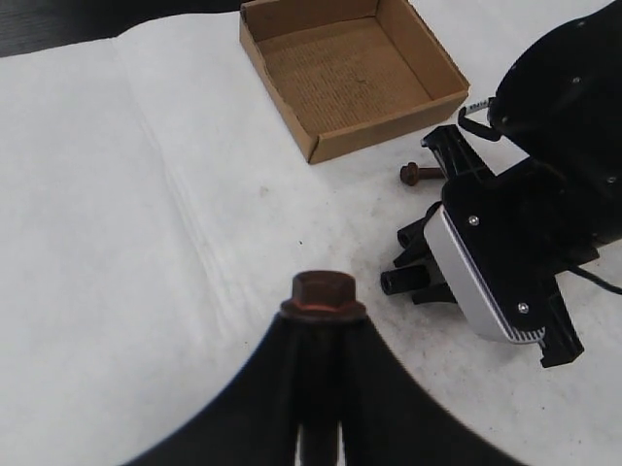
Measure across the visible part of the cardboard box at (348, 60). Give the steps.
Physical span ≈ 16.6 cm
Edge pixels: (266, 89), (432, 32)
Span in pixels = √((432 - 266)² + (89 - 32)²) = 176 px
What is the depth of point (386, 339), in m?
0.344
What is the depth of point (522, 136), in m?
0.213
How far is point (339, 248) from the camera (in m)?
0.372
